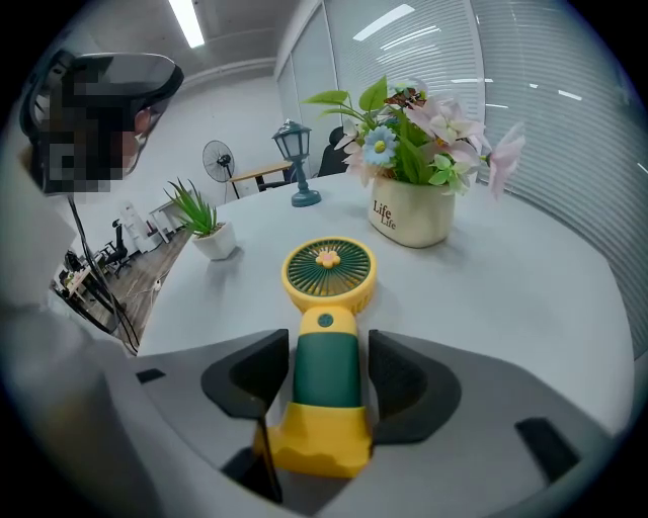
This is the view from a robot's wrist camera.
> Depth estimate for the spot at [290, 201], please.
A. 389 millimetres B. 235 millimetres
A.
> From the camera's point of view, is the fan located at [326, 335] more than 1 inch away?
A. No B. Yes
B.
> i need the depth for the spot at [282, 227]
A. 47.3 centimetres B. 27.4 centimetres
B.
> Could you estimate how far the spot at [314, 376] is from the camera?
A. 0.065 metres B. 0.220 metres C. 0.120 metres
A.
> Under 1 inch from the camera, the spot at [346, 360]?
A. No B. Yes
A.
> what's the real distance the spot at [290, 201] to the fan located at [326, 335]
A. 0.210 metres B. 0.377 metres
B.
